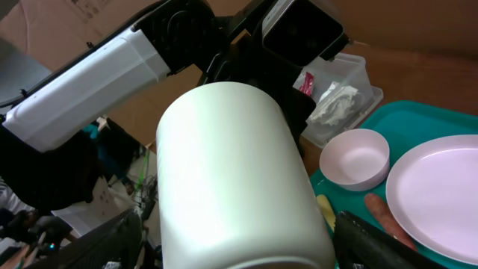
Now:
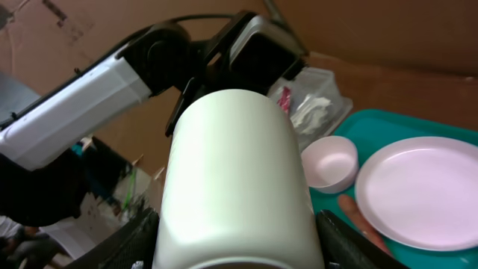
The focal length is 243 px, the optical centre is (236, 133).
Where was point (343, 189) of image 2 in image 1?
[370, 187]
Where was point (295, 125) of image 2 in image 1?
[318, 115]
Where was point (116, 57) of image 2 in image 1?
[133, 30]
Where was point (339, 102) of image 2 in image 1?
[368, 92]
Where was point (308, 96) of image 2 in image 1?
[333, 83]
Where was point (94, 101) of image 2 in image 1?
[105, 81]
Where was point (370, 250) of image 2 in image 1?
on the gripper
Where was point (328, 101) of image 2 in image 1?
[355, 91]
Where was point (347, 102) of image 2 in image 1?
[377, 92]
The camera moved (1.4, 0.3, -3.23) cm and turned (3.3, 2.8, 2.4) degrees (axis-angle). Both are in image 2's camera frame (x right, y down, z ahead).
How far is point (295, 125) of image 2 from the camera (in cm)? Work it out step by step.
Match in image 1: (318, 115)
Lens distortion: small
Corrected for the turn = (318, 115) rotated by (-3.3, -2.8, -2.4) degrees = (304, 126)
Disparity in x = 304 - 295 = 9 px, too small to triangulate
Depth by eye ≈ 59.6 cm
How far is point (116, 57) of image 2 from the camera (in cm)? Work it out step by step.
Match in image 1: (133, 30)
Lens distortion: small
Corrected for the turn = (133, 30) rotated by (-3.3, -2.8, -2.4) degrees = (117, 49)
Disparity in y = 49 - 57 = -8 px, too small to triangulate
Depth by eye ≈ 23.6 cm
